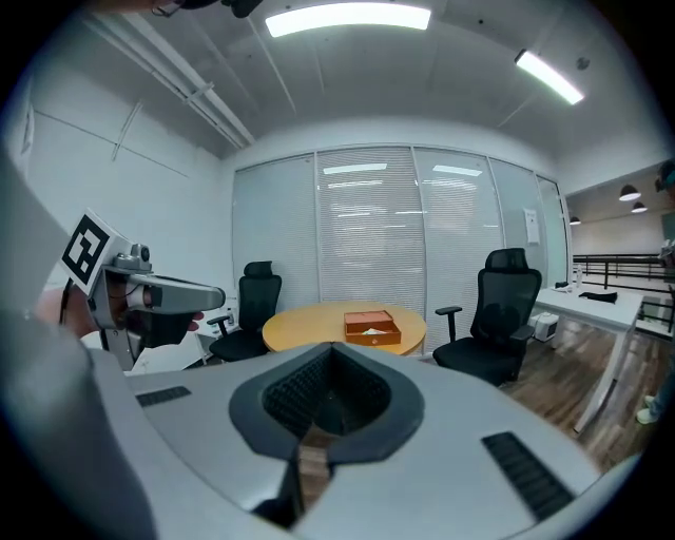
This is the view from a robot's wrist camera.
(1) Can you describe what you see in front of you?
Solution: An office area with a round table holding an open reddish-orange box, black office chairs, glass partitions with blinds, and another hand-held gripper with a black-and-white marker on the left.
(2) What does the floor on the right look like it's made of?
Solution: It looks like wood or wood-effect planks.
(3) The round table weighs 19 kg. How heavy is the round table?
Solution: The round table weighs 19 kg.
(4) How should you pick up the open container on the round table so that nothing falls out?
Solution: Grip its sides and keep it level.
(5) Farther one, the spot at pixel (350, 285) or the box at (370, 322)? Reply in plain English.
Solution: Looks like the spot at pixel (350, 285).
